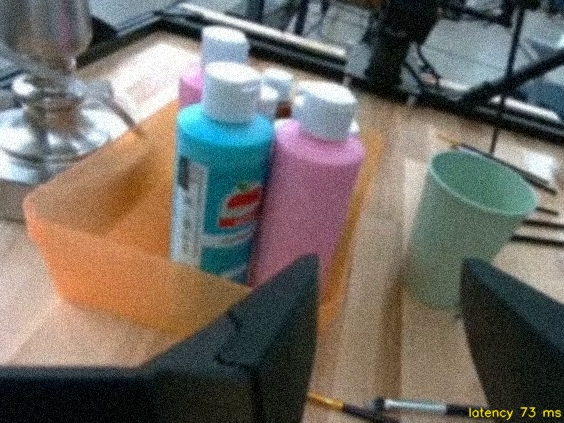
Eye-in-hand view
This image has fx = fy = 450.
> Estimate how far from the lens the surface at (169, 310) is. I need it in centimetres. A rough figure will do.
Roughly 28 centimeters.
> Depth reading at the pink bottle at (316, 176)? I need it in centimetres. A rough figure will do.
Roughly 23 centimeters.
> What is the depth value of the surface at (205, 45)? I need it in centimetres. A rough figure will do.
Roughly 27 centimeters.
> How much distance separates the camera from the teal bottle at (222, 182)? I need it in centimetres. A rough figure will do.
Roughly 24 centimeters.
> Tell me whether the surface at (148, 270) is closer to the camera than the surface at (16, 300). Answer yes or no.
Yes.
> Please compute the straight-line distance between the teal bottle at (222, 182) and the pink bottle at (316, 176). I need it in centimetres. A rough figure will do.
Roughly 5 centimeters.
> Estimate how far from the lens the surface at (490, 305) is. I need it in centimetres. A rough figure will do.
Roughly 8 centimeters.
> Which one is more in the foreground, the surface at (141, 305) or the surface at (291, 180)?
The surface at (291, 180).
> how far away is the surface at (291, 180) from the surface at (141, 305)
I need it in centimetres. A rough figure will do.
Roughly 12 centimeters.
